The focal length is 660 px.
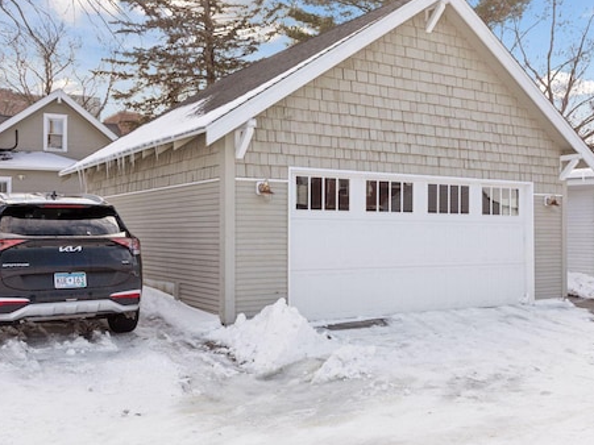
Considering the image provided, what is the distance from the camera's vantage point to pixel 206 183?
968cm

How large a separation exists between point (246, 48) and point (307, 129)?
20590 millimetres

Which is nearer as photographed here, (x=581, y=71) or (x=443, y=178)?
(x=443, y=178)

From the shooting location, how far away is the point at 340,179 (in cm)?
1023

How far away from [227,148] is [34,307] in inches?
128

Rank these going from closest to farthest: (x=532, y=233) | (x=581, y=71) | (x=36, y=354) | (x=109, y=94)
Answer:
(x=36, y=354) < (x=532, y=233) < (x=581, y=71) < (x=109, y=94)

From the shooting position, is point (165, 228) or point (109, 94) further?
point (109, 94)

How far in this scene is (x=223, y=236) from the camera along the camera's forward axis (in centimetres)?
913

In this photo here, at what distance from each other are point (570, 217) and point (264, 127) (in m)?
10.1

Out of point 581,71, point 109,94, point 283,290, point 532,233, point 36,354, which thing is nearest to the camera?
point 36,354

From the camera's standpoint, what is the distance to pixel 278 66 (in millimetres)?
11531

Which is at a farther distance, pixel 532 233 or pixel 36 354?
pixel 532 233

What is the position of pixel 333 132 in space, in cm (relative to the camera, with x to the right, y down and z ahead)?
(57, -138, 1005)

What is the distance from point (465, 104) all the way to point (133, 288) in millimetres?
6658

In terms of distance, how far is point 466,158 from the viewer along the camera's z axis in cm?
1143

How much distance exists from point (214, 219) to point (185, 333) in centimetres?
165

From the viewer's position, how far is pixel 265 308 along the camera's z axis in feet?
28.7

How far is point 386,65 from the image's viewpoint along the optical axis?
10.5 metres

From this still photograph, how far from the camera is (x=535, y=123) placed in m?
12.3

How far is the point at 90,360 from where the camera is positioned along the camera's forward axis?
7.35 metres

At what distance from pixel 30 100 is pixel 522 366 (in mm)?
37310

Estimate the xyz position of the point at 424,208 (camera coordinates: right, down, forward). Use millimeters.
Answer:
(2150, -234, 11042)

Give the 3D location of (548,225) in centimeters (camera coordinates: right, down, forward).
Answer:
(481, 6, 1248)
